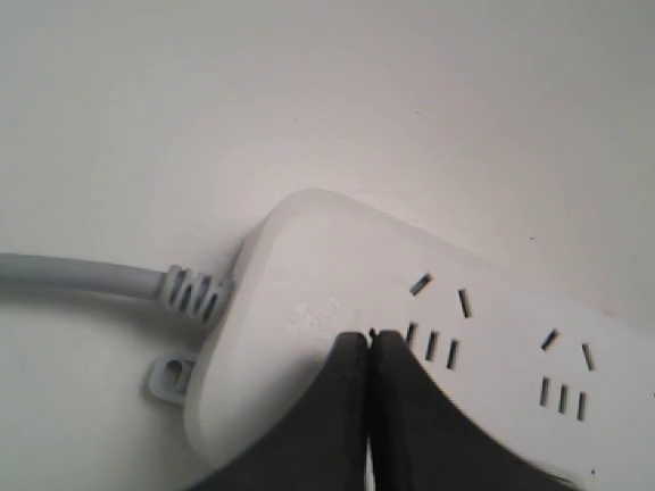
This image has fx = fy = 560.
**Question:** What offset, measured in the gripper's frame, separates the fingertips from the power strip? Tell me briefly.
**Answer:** Move 0.065 m to the right, 0.026 m down and 0.034 m forward.

